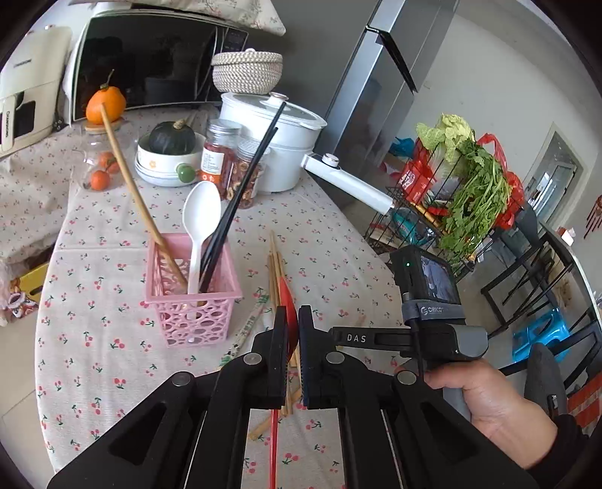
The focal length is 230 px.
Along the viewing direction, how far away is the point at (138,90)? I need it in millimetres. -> 342 millimetres.
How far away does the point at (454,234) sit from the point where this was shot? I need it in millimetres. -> 368 millimetres.
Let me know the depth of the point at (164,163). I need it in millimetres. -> 343 millimetres.
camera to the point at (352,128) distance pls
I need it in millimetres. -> 644 millimetres.
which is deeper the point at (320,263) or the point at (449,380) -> The point at (320,263).
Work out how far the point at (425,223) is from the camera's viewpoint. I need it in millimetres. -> 484 millimetres.
